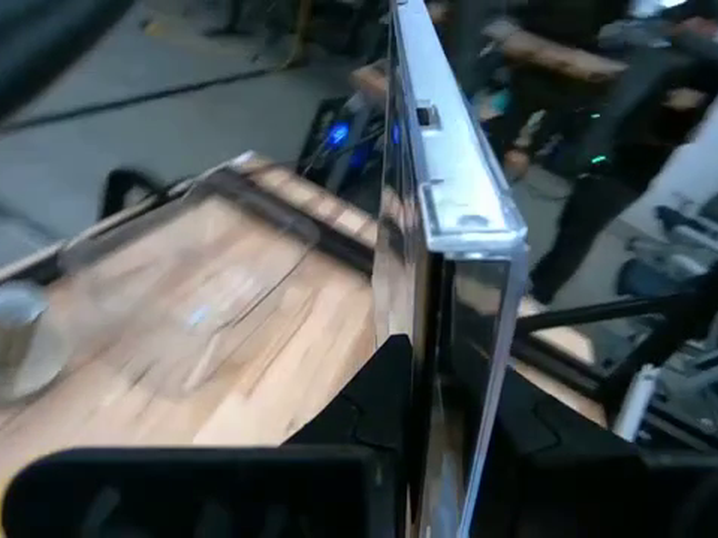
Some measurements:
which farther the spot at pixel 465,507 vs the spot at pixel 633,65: the spot at pixel 633,65
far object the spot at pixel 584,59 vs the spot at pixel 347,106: the spot at pixel 347,106
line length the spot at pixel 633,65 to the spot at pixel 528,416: 0.26 m
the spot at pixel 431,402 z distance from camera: 0.07 m
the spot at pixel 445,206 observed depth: 0.06 m
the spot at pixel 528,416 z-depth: 0.07 m
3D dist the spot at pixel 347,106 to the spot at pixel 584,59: 2.25 m
